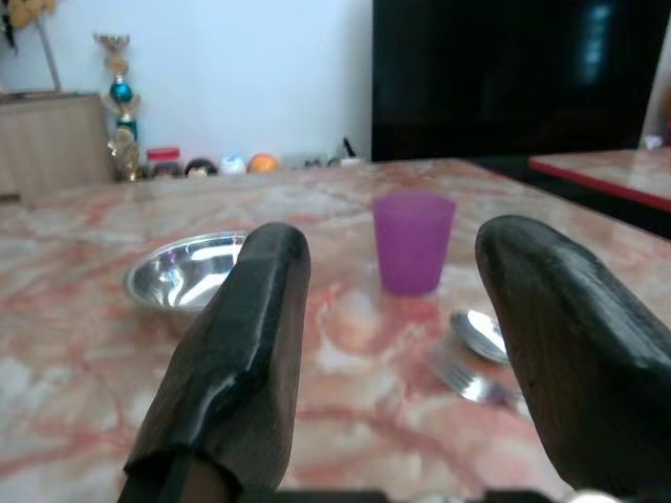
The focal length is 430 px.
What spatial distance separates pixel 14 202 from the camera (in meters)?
0.836

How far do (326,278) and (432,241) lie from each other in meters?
0.119

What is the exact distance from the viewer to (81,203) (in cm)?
72.6

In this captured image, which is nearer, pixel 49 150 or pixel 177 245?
pixel 177 245

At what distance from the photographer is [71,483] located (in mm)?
217

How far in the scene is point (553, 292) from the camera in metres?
0.069

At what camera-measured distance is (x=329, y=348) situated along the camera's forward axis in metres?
0.314

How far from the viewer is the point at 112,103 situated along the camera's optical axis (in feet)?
4.175

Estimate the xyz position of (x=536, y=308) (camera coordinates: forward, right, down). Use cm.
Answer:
(7.4, 3.5, 1.0)

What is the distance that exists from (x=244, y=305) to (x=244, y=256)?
19mm

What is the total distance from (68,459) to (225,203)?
48.7 centimetres

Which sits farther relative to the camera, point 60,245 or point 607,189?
point 607,189

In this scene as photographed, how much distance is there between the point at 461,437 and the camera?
0.772 ft

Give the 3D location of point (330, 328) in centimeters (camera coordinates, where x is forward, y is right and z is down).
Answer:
(33.9, -0.5, 6.4)

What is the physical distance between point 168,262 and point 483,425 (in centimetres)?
28.1

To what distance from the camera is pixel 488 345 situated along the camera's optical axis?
286 millimetres

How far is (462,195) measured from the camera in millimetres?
683

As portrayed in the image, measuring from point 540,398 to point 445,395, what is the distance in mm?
204

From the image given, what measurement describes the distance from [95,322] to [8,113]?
2.251ft

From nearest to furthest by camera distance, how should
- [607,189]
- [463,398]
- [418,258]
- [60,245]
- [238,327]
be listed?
[238,327]
[463,398]
[418,258]
[60,245]
[607,189]

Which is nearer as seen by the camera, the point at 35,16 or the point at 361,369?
the point at 361,369

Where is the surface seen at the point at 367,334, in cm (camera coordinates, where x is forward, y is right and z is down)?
(33.0, 2.4, 6.7)

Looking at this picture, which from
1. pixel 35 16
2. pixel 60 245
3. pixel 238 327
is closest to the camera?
pixel 238 327
